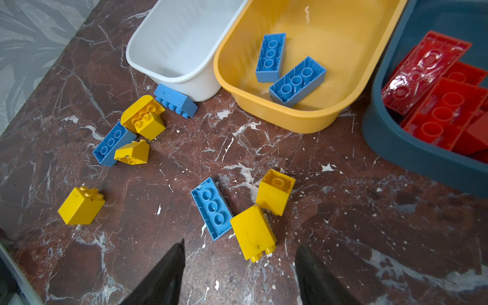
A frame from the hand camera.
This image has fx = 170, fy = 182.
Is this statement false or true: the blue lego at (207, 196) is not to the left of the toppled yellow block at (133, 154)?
true
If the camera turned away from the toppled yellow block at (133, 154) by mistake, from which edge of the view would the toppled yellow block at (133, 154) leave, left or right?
left
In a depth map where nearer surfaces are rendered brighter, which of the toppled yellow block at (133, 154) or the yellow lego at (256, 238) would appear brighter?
the yellow lego
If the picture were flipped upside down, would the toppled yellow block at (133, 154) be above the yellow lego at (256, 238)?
no
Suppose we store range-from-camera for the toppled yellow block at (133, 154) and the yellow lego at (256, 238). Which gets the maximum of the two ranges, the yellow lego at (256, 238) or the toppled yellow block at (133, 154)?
the toppled yellow block
